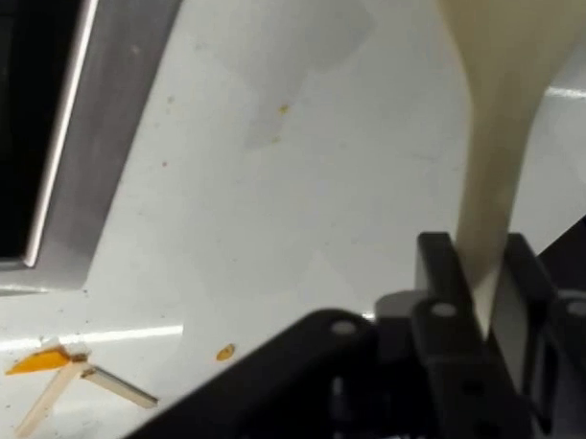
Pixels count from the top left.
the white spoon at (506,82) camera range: 0.139 m
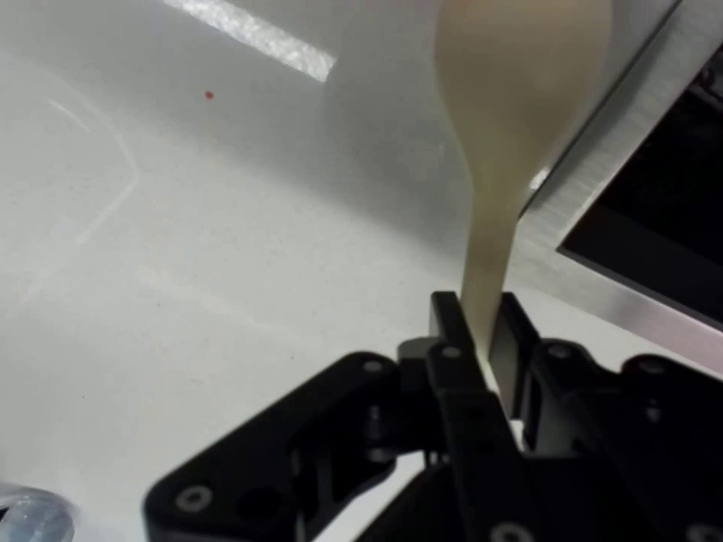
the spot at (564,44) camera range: 0.146 m
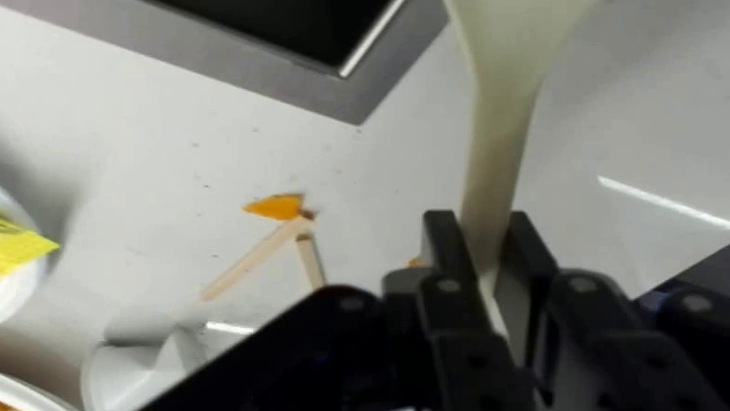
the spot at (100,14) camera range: 0.177 m
